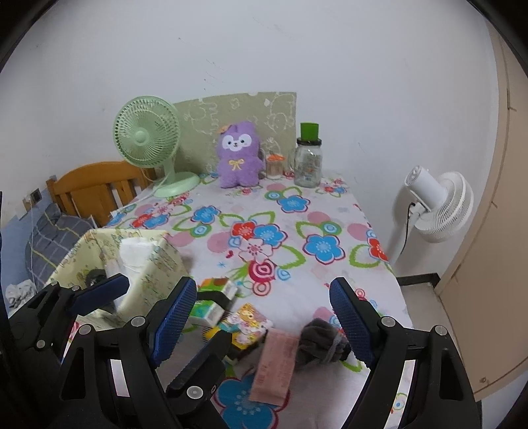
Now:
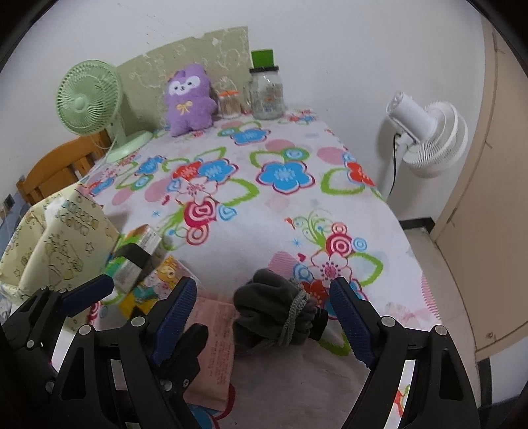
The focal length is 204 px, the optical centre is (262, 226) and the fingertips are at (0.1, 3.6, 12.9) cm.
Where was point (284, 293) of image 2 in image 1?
[330, 332]
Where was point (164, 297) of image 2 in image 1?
[247, 332]
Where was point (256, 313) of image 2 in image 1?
[314, 343]
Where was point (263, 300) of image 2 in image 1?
[318, 336]
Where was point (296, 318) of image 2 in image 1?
[335, 346]
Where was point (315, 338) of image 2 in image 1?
[343, 359]
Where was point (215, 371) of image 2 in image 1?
[281, 378]
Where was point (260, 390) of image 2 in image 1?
[307, 391]
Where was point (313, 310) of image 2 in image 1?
[345, 342]
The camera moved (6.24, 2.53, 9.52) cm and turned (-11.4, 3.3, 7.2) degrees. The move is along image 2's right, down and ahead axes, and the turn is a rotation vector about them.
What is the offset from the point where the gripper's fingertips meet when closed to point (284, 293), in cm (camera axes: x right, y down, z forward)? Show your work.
Match in image 1: (330, 332)
Lens distortion: too large to triangulate
Depth ≈ 12.3 cm
Right of the camera ≈ 1.4 cm
Down from the camera ≈ 4.2 cm
From the fingertips = (right, down, depth) − fingertips = (1.4, 4.2, 12.3) − (0.1, 3.6, 12.9) = (1.3, 0.6, -0.6) cm
Between the fingers? yes
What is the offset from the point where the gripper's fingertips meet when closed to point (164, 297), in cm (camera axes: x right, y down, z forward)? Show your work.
Match in image 1: (247, 332)
Lens distortion: too large to triangulate
Depth ≈ 14.8 cm
Right of the camera ≈ -8.1 cm
Down from the camera ≈ 6.0 cm
From the fingertips = (right, down, depth) − fingertips = (-8.1, 6.0, 14.8) − (0.1, 3.6, 12.9) = (-8.2, 2.4, 1.9) cm
Between the fingers? no
